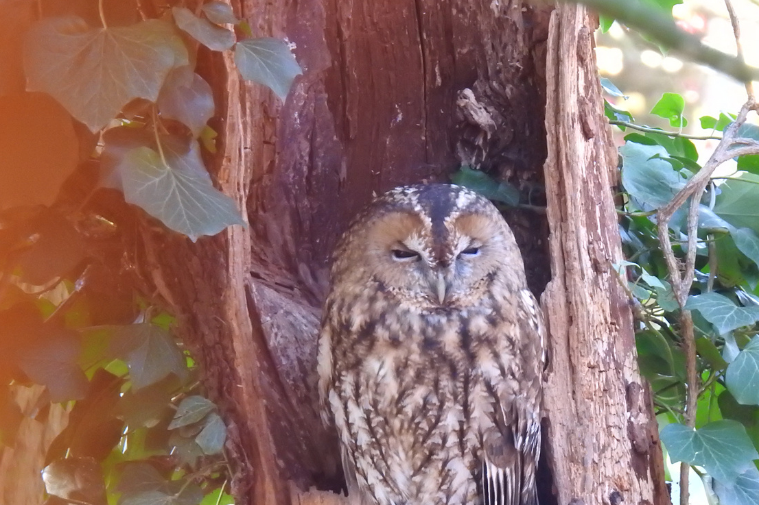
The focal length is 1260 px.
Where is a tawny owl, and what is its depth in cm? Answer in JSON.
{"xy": [435, 362], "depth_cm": 116.1}
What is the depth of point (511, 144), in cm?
126.3
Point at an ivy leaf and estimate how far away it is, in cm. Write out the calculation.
Location: (101, 64)
Opposite edges: (25, 68), (188, 59)
Apparent size = sqrt((188 - 25)^2 + (68 - 59)^2) = 163 px
Actual size: about 11.7 cm
Depth = focal length * actual size / apparent size = 1260 * 11.7 / 163 = 90.4 cm
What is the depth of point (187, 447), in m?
1.045
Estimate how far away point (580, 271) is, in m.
1.105
